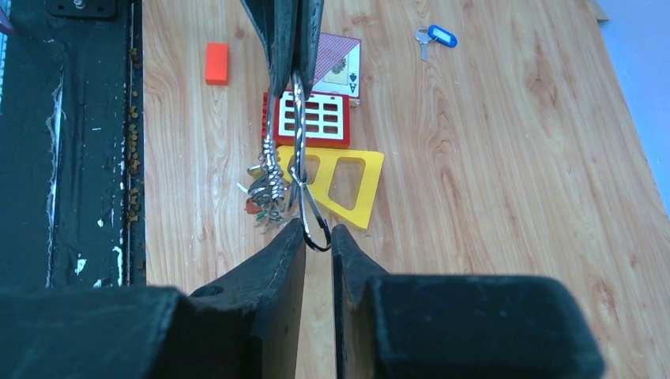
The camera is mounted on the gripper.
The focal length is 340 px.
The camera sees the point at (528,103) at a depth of 19.6 inches.
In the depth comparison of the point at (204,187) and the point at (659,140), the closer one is the point at (204,187).
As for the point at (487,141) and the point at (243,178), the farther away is the point at (487,141).
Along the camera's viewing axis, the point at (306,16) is 5.3 inches out.
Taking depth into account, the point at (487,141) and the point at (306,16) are 15.8 inches apart.
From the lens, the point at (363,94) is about 17.5 inches away.
